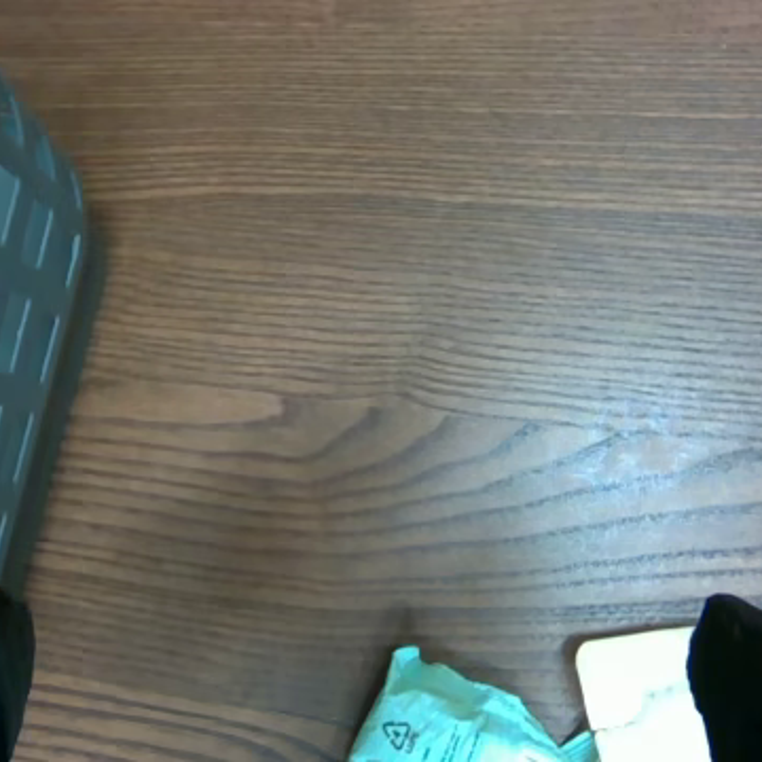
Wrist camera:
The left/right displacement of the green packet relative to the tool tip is 3.1 centimetres right.
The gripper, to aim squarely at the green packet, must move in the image down.
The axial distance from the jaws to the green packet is 8.8 centimetres.
